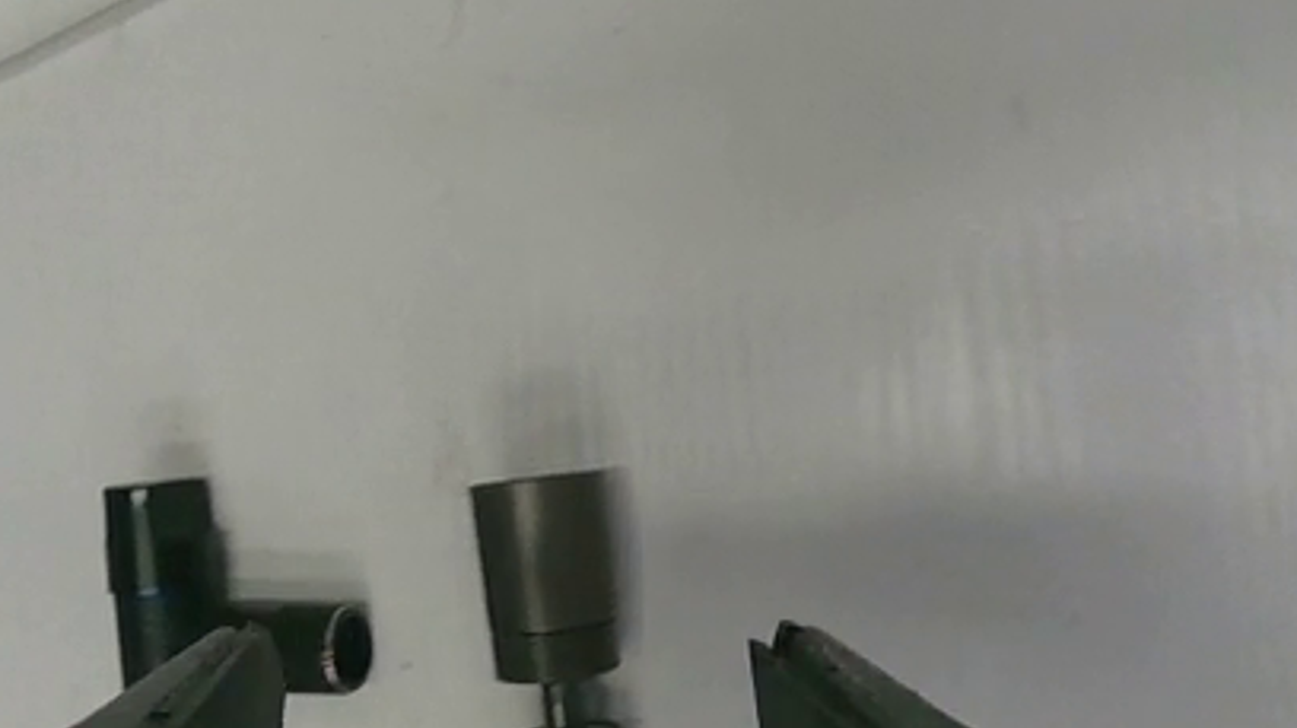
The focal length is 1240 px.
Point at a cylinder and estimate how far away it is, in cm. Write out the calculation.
Location: (542, 526)
Edge pixels: (541, 479), (562, 681)
Size in pixels = √((562 - 541)² + (681 - 479)²) = 203 px
Actual size ≈ 3.9 cm
Distance from the camera = focal length × actual size / size in pixels = 1240 × 3.9 / 203 = 23.8 cm
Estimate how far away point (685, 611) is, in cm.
24.9
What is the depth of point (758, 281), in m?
0.24
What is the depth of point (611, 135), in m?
0.25
